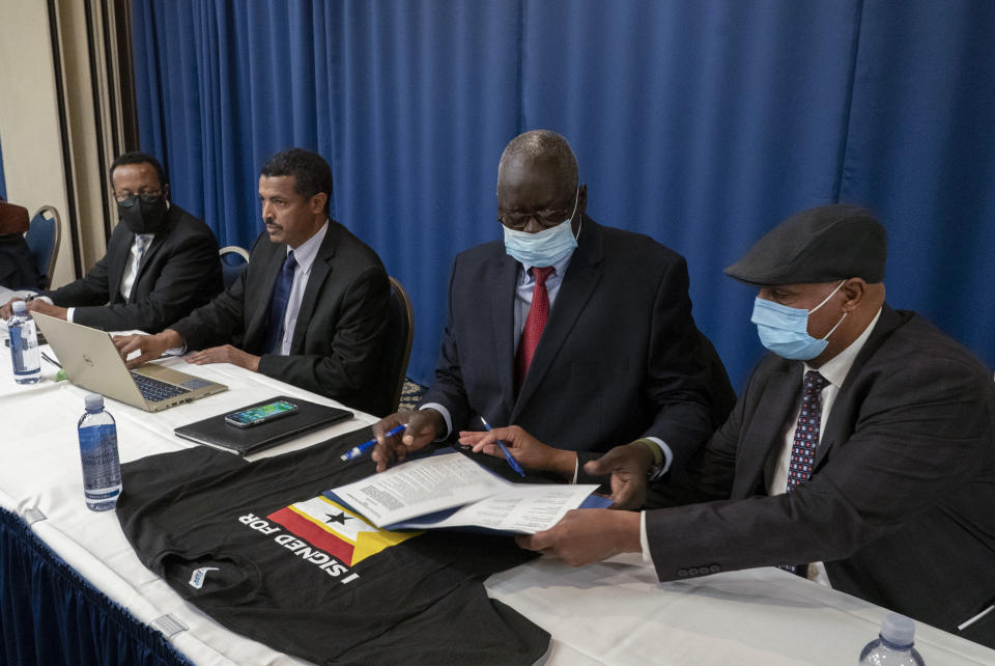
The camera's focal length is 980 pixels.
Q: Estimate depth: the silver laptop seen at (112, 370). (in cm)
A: 212.6cm.
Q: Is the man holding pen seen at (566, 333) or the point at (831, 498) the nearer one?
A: The point at (831, 498).
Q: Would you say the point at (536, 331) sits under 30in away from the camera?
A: Nope.
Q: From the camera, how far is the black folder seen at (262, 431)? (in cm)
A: 193.5cm.
